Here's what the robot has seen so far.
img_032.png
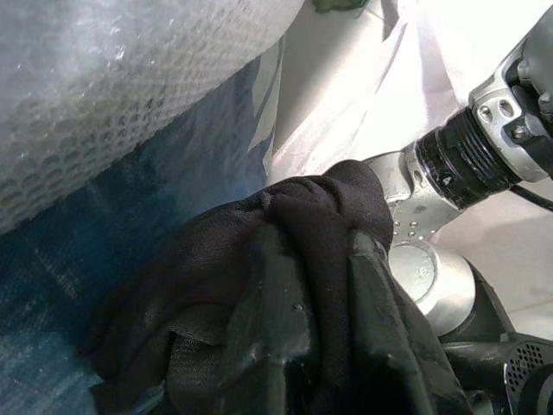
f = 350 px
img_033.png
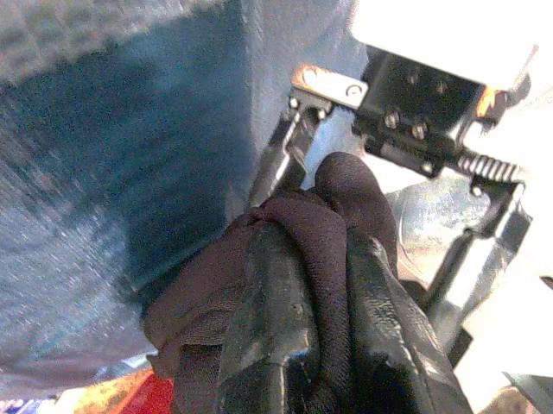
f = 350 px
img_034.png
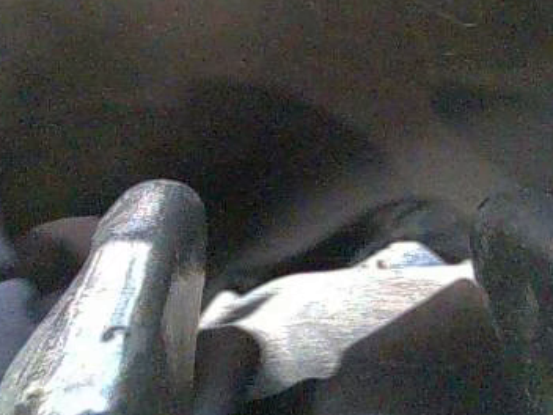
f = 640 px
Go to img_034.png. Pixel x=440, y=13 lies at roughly 14.3 cm from the camera.
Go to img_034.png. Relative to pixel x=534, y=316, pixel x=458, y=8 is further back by 6.0 cm.
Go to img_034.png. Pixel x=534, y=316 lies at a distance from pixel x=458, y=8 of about 8.3 cm.
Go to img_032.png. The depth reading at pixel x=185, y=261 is 11.4 cm.
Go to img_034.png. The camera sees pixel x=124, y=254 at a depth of 7.1 cm.
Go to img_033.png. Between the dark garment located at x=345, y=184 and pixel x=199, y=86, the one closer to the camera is the dark garment located at x=345, y=184.
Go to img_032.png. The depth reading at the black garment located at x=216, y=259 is 10.9 cm.
